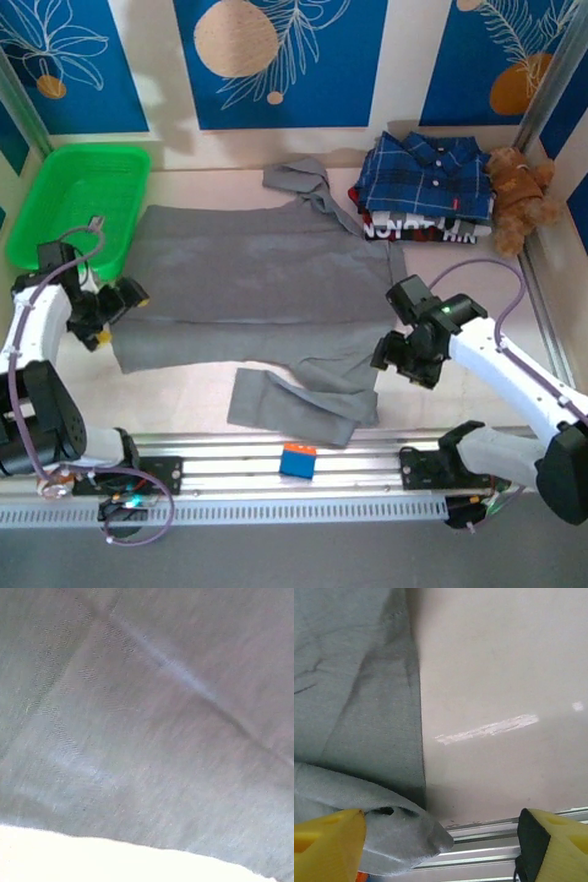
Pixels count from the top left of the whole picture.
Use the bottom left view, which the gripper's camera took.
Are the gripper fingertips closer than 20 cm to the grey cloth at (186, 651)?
Yes.

